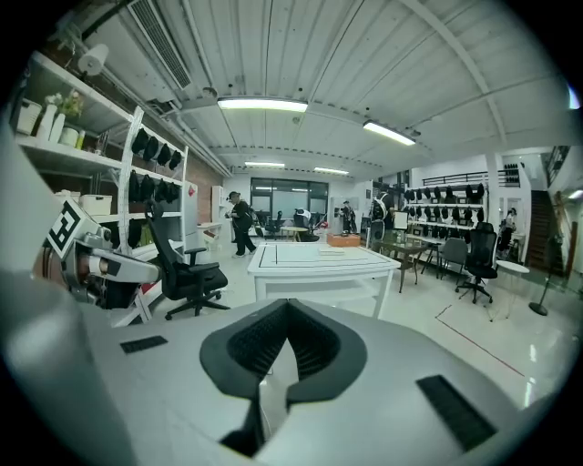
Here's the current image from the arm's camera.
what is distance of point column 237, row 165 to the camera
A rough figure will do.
roughly 461 centimeters
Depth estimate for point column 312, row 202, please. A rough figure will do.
roughly 514 centimeters
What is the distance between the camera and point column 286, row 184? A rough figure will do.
roughly 492 centimeters
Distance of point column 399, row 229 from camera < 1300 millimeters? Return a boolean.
false
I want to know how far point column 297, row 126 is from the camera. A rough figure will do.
roughly 247 centimeters
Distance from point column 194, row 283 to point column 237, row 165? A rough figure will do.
roughly 477 centimeters
